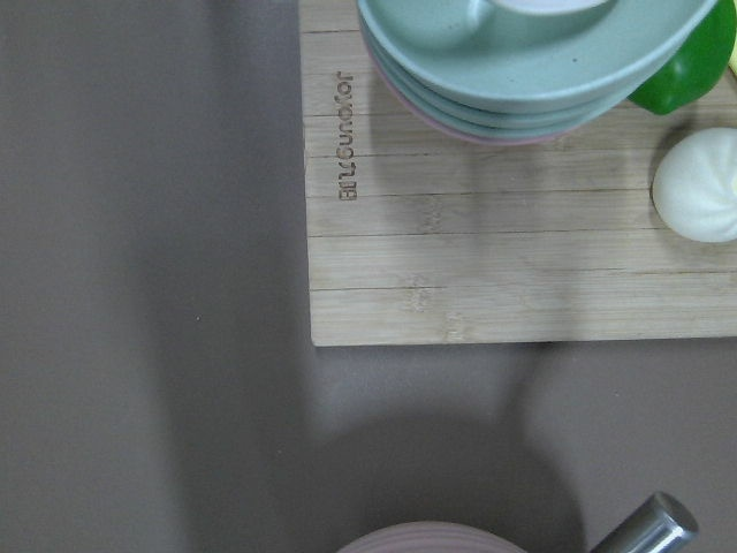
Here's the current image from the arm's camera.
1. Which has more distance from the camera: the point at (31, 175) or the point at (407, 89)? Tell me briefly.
The farther one is the point at (31, 175).
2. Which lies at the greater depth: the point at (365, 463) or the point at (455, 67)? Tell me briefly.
It's the point at (365, 463).
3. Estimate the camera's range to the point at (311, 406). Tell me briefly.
Approximately 32.8 cm.
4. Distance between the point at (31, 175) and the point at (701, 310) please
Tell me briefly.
40.6 cm or so.
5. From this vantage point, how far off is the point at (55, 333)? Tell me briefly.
I'd say 32.9 cm.
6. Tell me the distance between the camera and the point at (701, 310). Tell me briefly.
Depth: 31.0 cm.
